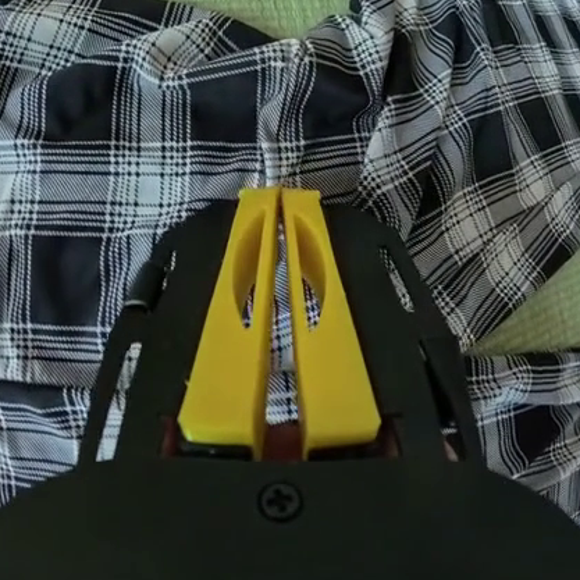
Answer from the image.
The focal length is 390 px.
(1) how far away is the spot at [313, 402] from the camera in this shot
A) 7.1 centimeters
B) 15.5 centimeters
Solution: A) 7.1 centimeters
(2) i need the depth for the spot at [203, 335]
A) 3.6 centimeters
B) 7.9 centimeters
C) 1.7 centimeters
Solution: B) 7.9 centimeters
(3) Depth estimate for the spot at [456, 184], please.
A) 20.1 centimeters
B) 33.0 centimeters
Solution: A) 20.1 centimeters
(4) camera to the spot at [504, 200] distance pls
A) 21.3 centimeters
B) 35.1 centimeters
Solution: A) 21.3 centimeters
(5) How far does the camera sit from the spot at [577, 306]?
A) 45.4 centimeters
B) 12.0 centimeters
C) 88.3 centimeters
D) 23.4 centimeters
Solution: D) 23.4 centimeters
